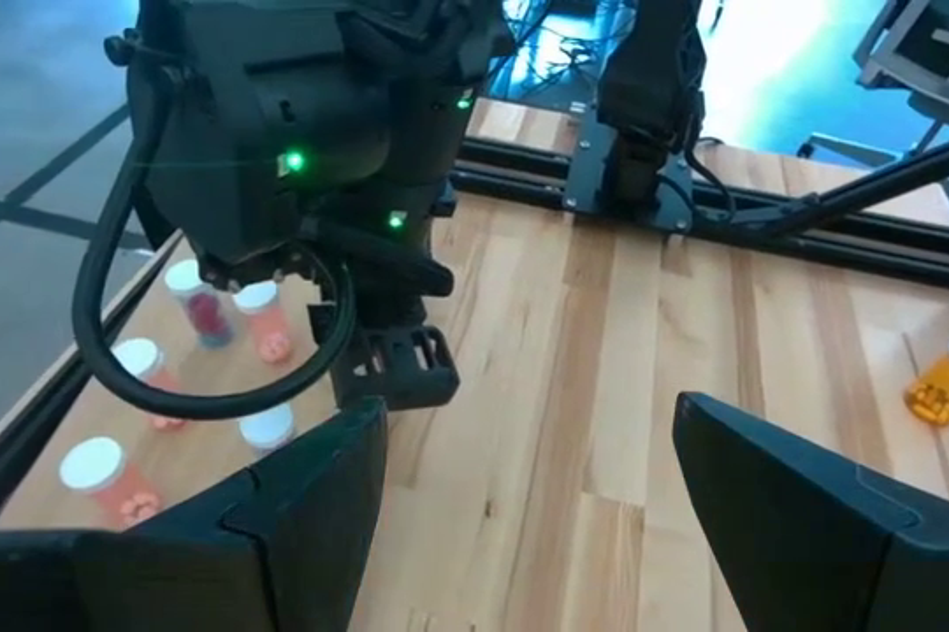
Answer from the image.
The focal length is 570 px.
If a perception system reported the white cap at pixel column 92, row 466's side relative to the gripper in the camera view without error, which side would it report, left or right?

left

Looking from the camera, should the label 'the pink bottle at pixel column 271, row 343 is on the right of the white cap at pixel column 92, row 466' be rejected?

no

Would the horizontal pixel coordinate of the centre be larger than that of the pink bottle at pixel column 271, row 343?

yes

